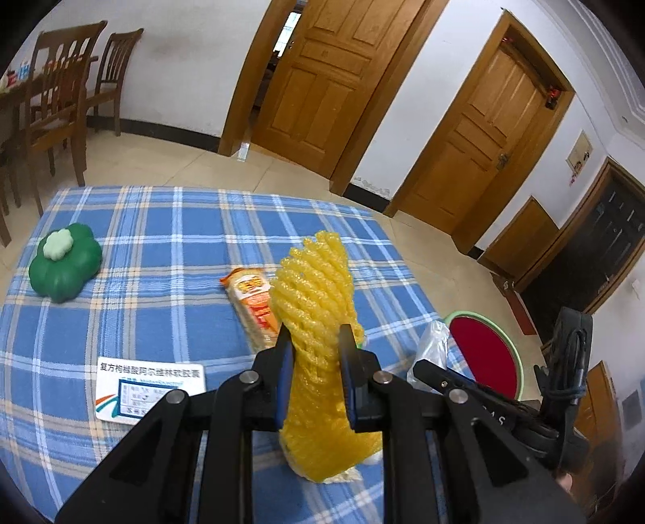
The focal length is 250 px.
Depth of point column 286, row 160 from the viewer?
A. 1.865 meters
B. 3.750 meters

A

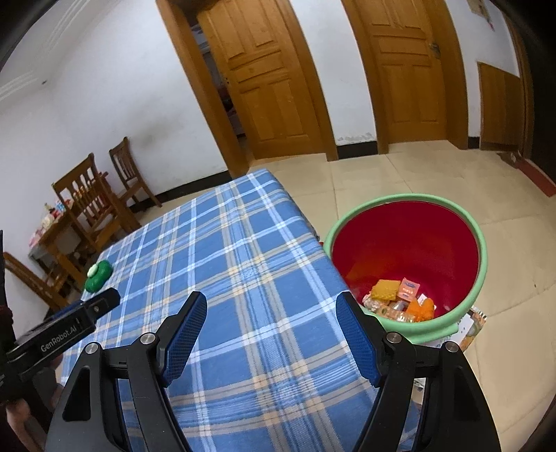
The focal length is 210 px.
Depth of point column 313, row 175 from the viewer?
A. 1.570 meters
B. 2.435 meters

A

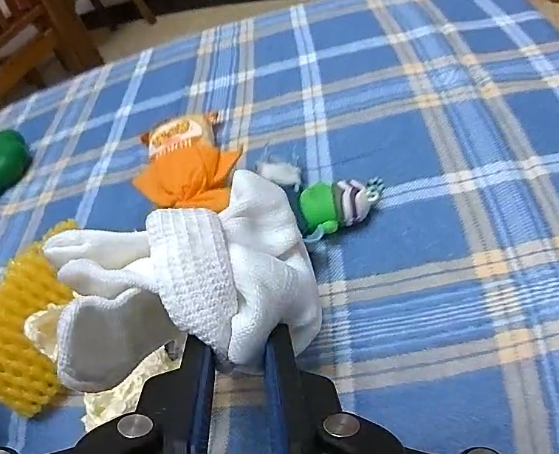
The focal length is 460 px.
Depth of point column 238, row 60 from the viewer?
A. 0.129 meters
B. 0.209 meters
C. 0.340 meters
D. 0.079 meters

C

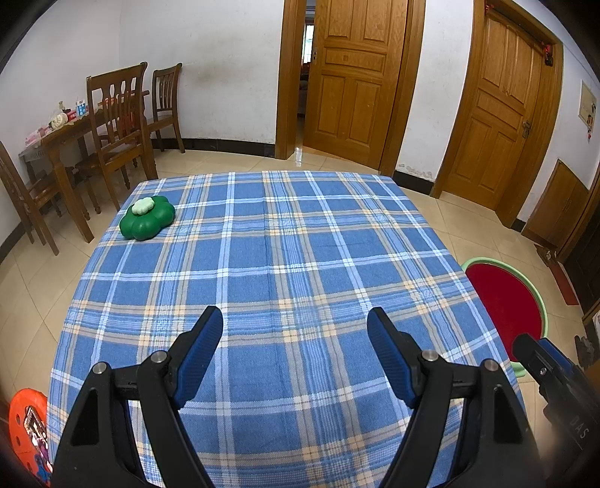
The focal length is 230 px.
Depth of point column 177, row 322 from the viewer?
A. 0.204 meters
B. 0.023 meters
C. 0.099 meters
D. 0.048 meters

A

